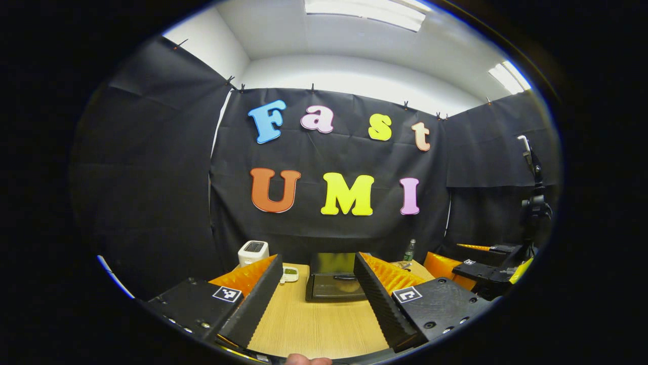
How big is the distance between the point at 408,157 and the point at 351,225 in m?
0.649

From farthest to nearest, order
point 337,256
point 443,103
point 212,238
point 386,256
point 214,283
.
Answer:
point 443,103
point 386,256
point 212,238
point 337,256
point 214,283

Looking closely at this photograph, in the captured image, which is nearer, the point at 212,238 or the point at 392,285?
the point at 392,285

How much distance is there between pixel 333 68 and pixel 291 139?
90.9 centimetres

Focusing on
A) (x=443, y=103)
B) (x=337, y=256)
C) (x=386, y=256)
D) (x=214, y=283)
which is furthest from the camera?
(x=443, y=103)

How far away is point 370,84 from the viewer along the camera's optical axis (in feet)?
3.444

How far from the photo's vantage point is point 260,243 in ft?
2.331

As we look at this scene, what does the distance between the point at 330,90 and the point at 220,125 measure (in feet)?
2.681

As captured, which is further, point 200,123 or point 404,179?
point 404,179

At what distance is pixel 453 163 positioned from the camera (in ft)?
3.010

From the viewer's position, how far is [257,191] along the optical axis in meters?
0.863

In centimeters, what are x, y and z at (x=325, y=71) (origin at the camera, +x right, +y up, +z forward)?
(2.4, 110.3, 104.3)

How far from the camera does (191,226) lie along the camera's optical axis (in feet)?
1.926

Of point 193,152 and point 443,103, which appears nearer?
point 193,152

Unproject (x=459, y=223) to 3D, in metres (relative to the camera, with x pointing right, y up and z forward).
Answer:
(0.986, -0.304, 0.829)

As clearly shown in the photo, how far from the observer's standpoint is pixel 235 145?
0.846 m

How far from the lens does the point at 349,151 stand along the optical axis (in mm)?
978

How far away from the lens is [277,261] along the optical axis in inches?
4.97

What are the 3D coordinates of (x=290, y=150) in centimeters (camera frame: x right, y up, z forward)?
(-19.2, 23.9, 91.6)

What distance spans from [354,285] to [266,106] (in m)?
1.188

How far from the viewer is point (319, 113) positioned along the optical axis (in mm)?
970

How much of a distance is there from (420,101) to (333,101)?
0.867 metres

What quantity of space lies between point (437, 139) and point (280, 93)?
48.80 inches
